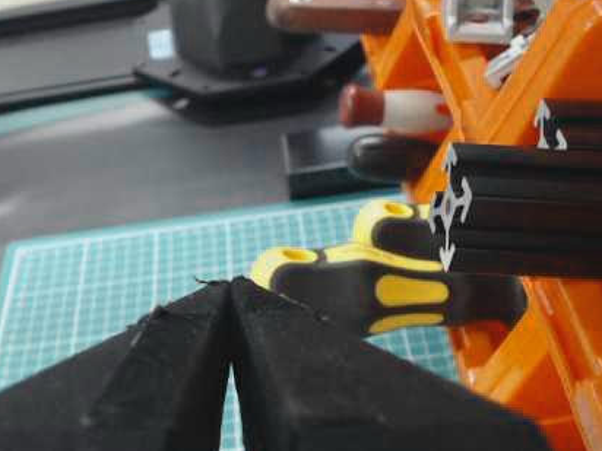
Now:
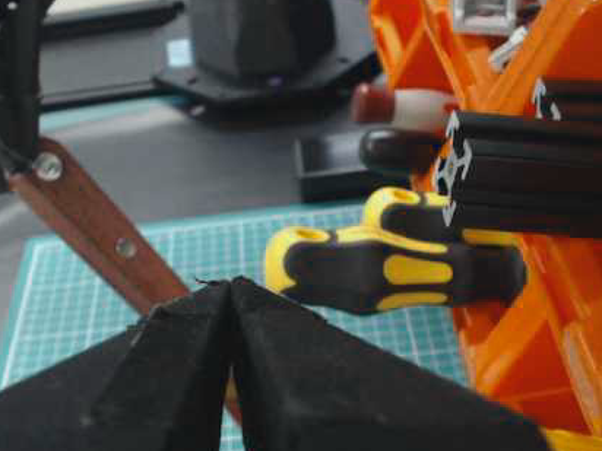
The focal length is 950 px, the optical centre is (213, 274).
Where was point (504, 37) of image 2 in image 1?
[501, 45]
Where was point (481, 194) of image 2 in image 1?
[482, 235]
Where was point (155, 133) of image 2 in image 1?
[138, 128]
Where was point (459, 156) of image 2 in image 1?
[458, 195]
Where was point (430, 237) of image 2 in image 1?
[424, 253]
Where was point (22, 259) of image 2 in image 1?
[3, 264]
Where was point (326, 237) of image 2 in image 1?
[314, 257]
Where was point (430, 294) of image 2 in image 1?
[426, 315]
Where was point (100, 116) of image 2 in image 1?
[80, 111]
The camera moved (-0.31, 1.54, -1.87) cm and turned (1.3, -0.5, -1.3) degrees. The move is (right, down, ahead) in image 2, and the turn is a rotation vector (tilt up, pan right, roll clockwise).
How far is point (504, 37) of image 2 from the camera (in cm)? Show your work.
Match in image 1: (501, 45)
Lens distortion: small
Without the rotation = (501, 45) rotated by (-1.3, 0.5, 1.3) degrees = (513, 74)
Parallax in y = 74 − 37 = 37 px
Pixels from centre = 74 − 274 = -200 px
Depth = (focal length × move down − pixels from centre × move ahead) ÷ parallax = (950 × 1.54 − (-200) × (-1.87)) ÷ 37 = (1463 − 374) ÷ 37 = 1089 ÷ 37 = 29.4 cm
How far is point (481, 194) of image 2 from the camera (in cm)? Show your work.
Match in image 1: (482, 235)
Lens distortion: small
Without the rotation = (482, 235) rotated by (-1.3, 0.5, 1.3) degrees = (491, 263)
Parallax in y = 263 − 194 = 69 px
Pixels from centre = 263 − 274 = -11 px
Depth = (focal length × move down − pixels from centre × move ahead) ÷ parallax = (950 × 1.54 − (-11) × (-1.87)) ÷ 69 = (1463 − 20.57) ÷ 69 = 1442.43 ÷ 69 = 20.9 cm
